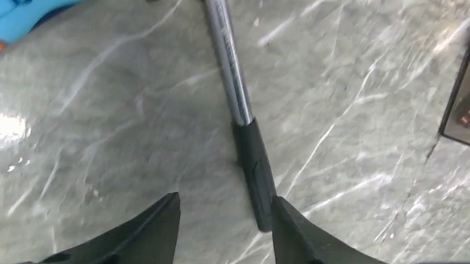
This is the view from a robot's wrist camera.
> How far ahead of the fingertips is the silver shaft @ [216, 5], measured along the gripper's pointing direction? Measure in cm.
approx. 6.4 centimetres
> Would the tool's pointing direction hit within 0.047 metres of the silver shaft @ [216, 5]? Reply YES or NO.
NO
